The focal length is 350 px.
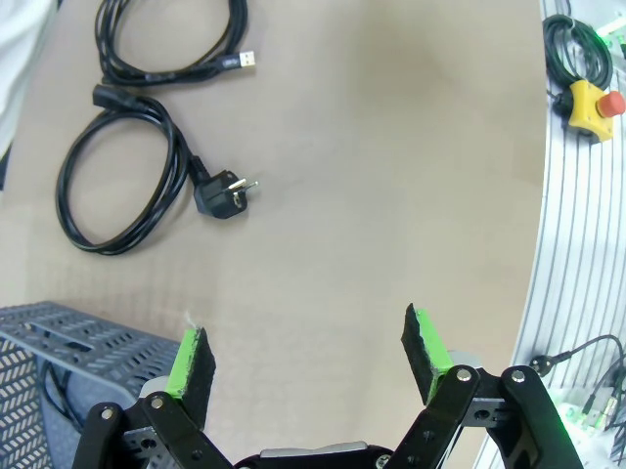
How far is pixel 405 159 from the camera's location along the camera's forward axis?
30.4 centimetres

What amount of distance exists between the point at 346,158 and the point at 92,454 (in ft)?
0.929

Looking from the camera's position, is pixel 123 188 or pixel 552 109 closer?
pixel 123 188

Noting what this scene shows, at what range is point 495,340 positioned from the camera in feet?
1.005

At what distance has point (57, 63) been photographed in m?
0.304

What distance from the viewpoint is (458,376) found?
91mm

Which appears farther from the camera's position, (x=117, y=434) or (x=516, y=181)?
(x=516, y=181)

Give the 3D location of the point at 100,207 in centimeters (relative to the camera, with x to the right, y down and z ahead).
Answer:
(-21.2, -3.2, 30.7)

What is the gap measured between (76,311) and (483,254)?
0.407 metres

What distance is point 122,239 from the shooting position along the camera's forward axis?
11.42 inches

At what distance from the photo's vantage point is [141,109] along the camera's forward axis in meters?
0.286

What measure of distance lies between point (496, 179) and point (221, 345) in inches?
11.84

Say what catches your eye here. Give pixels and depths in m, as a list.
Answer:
- yellow stop button (591, 105): 0.387 m

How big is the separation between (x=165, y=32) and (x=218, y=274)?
0.256 metres

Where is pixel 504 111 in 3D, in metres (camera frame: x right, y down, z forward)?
(0.189, -0.127, 0.303)

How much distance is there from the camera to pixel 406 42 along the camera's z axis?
11.89 inches

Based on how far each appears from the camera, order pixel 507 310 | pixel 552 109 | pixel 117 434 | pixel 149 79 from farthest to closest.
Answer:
pixel 552 109 > pixel 507 310 > pixel 149 79 > pixel 117 434

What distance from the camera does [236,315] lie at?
308 mm
